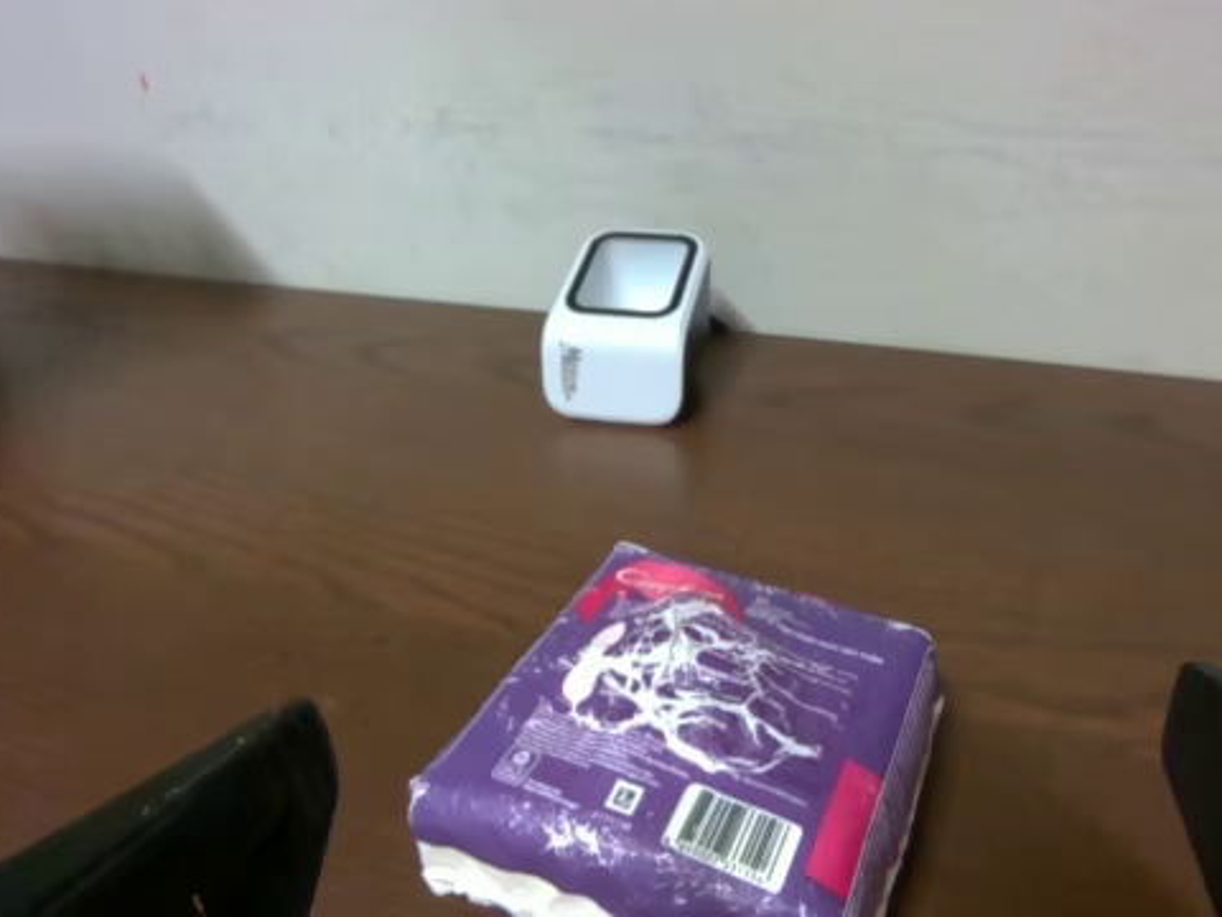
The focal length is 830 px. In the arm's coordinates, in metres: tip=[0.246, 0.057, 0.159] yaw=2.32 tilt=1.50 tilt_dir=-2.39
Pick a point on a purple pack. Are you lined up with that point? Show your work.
Purple pack: pixel (675, 775)
Spot straight below the gripper: below the image
Gap right in the image: about -0.014 m
Gap up in the image: about 0.085 m
Image right, in the arm's axes = (cos(yaw), sin(yaw)) = (cos(2.32), sin(2.32)) = (-0.681, 0.732)
Image up, in the arm's axes = (-sin(yaw), cos(yaw)) = (-0.732, -0.681)
Move = gap right * image right + gap up * image up = -0.014 * (-0.681, 0.732) + 0.085 * (-0.732, -0.681) = (-0.053, -0.068) m
Target = tip + move = (0.246, 0.057) + (-0.053, -0.068) = (0.193, -0.011) m
Distance to move = sqrt((-0.053)^2 + (-0.068)^2) = 0.086 m
Lined up (within 0.02 m)? 0.086 >= 0.02, so no
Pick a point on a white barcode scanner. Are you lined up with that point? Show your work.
White barcode scanner: pixel (625, 327)
Spot straight below the gripper: below the image
Gap right in the image: about -0.061 m
Gap up in the image: about 0.376 m
Image right, in the arm's axes = (cos(yaw), sin(yaw)) = (cos(2.32), sin(2.32)) = (-0.681, 0.732)
Image up, in the arm's axes = (-sin(yaw), cos(yaw)) = (-0.732, -0.681)
Move = gap right * image right + gap up * image up = -0.061 * (-0.681, 0.732) + 0.376 * (-0.732, -0.681) = (-0.234, -0.301) m
Target = tip + move = (0.246, 0.057) + (-0.234, -0.301) = (0.012, -0.244) m
Distance to move = sqrt((-0.234)^2 + (-0.301)^2) = 0.381 m
Lined up (within 0.02 m)? 0.381 >= 0.02, so no
